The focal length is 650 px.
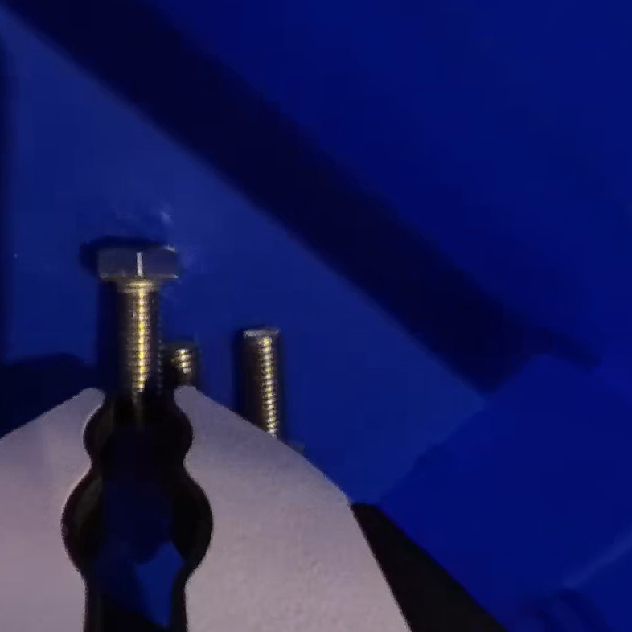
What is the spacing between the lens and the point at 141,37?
125 millimetres

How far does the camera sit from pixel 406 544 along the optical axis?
9.0 centimetres

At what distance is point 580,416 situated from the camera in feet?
0.526

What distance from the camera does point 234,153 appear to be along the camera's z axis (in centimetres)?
13.8
